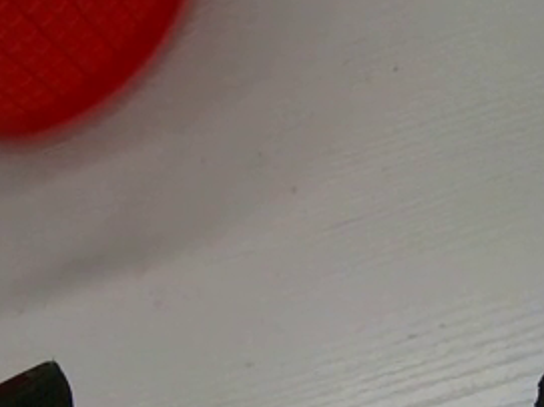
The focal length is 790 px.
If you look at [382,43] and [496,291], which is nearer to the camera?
[496,291]

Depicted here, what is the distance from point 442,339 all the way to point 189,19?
233mm

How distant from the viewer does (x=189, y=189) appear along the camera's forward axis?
14.44 inches

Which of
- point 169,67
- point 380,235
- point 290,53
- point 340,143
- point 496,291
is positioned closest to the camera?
point 496,291

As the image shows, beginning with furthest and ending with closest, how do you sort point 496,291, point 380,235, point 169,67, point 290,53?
1. point 169,67
2. point 290,53
3. point 380,235
4. point 496,291

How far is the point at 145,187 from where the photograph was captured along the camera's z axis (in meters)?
0.379

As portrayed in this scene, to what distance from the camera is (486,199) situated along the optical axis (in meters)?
0.300

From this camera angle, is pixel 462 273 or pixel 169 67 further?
pixel 169 67

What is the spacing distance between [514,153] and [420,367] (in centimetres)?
9.4

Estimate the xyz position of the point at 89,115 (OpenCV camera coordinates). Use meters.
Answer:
(-0.093, -0.044, 0.422)

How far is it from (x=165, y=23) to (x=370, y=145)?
149 mm

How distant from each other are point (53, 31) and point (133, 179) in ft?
0.252

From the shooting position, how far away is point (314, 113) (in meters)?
0.359

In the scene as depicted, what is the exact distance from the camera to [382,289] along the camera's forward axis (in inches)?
11.76

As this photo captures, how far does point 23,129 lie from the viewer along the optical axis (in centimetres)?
43.1

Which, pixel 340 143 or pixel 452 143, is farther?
pixel 340 143

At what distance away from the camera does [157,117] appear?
0.400 metres

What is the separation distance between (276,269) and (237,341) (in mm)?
34

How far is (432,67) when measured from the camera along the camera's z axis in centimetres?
34.4

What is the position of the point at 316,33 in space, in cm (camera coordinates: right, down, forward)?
(2.2, -8.0, 38.4)

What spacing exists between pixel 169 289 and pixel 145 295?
0.47 inches

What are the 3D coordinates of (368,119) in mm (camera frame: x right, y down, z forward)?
(42, -36, 344)

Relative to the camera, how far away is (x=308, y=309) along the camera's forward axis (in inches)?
12.12
